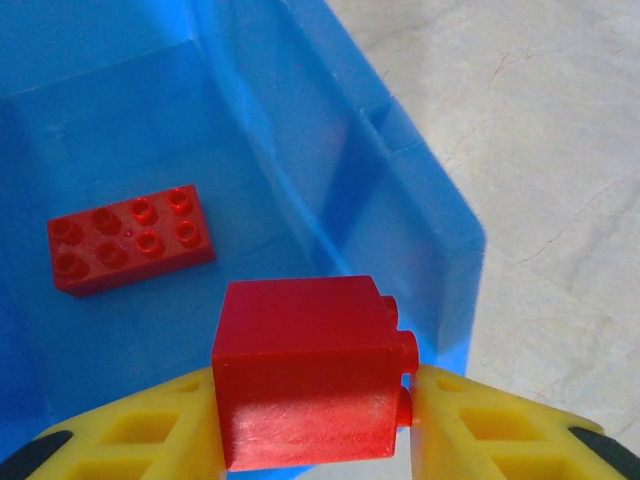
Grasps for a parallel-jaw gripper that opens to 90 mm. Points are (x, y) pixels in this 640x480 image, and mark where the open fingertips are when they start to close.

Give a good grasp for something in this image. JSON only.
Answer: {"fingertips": [[129, 193], [150, 300]]}

